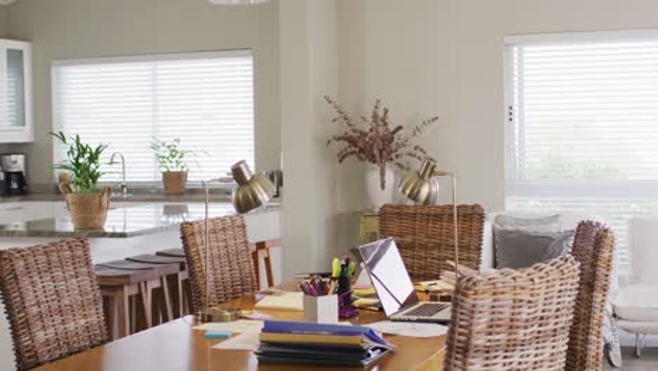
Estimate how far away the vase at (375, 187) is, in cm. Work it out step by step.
Edge pixels: (375, 165), (375, 210)
True span ≈ 30.3 cm
Apparent span = 210 − 165 = 45 px
Focal length ≈ 960 px
Depth = focal length × true span / apparent span = 960 × 30.3 / 45 = 646.4 cm
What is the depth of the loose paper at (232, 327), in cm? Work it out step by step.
Edge pixels: (193, 328), (263, 325)
True span ≈ 21.5 cm
Apparent span = √((263 − 193)² + (328 − 325)²) = 70 px
Depth = focal length × true span / apparent span = 960 × 21.5 / 70 = 294.9 cm
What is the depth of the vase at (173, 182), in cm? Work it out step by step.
Edge pixels: (162, 181), (186, 181)
True span ≈ 19.2 cm
Apparent span = 186 − 162 = 24 px
Depth = focal length × true span / apparent span = 960 × 19.2 / 24 = 768.0 cm
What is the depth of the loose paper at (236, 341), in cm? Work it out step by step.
Edge pixels: (212, 346), (258, 346)
True span ≈ 12.7 cm
Apparent span = 258 − 212 = 46 px
Depth = focal length × true span / apparent span = 960 × 12.7 / 46 = 265.0 cm
